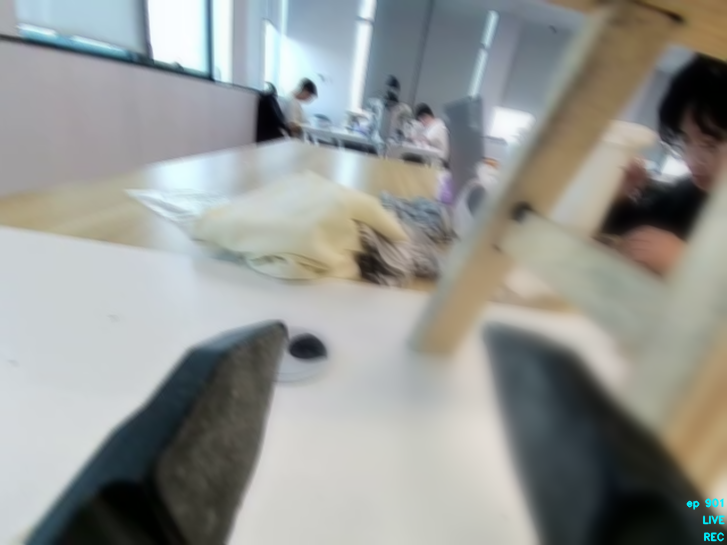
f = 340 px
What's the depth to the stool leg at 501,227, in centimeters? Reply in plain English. The stool leg at 501,227 sits about 21.3 cm away.
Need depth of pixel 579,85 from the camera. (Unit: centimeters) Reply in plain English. Close to 16.9 cm.
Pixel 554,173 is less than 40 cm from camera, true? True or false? True
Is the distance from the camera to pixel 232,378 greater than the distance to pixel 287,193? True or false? False
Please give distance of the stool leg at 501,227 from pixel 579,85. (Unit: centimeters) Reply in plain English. About 7.8 cm.
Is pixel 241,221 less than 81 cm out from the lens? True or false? True
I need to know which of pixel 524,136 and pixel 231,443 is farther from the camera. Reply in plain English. Pixel 524,136 lies farther out.
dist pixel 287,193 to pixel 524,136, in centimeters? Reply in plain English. Estimated: 25.2 cm.
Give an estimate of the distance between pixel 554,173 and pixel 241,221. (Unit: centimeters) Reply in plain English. Looks like 27.2 cm.
